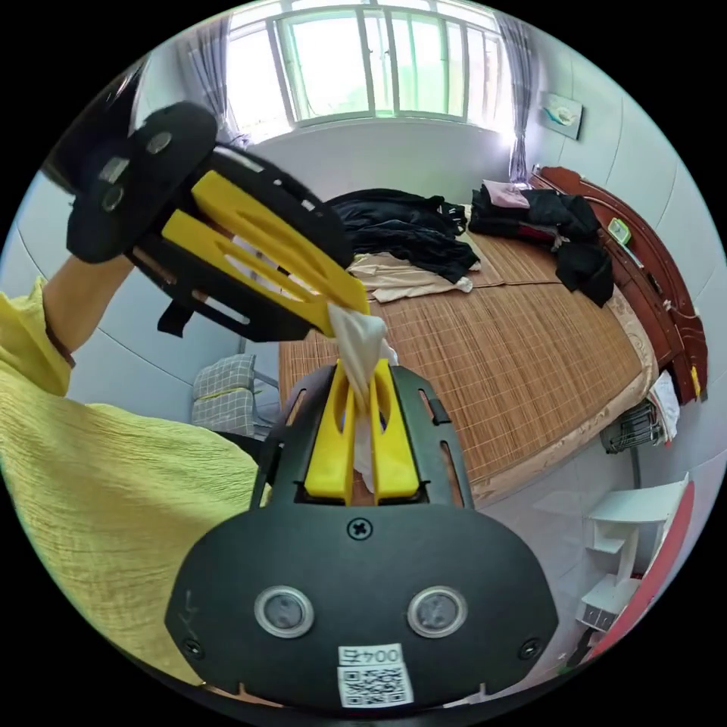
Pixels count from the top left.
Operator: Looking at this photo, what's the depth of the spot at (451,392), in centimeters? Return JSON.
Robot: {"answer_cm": 63.2}
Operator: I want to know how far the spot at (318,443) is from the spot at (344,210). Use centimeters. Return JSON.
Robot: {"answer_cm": 122.3}
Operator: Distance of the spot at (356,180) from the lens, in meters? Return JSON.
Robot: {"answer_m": 1.360}
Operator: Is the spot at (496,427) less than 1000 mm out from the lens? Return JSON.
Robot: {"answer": true}
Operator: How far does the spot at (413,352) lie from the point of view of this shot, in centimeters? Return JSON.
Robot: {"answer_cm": 70.5}
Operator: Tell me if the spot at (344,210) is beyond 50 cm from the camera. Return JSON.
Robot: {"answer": true}
